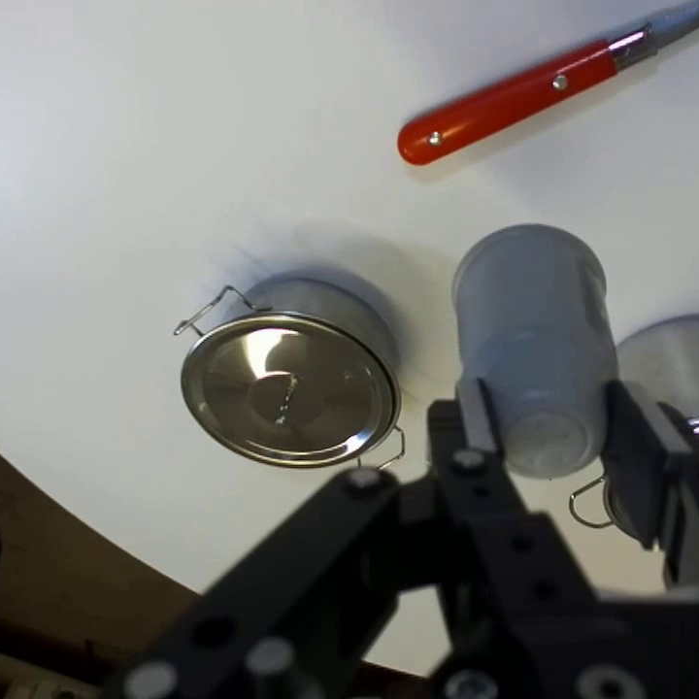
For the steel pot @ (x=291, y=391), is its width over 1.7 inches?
Yes
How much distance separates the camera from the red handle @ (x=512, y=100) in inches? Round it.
11 inches
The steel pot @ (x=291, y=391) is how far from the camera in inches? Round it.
13 inches
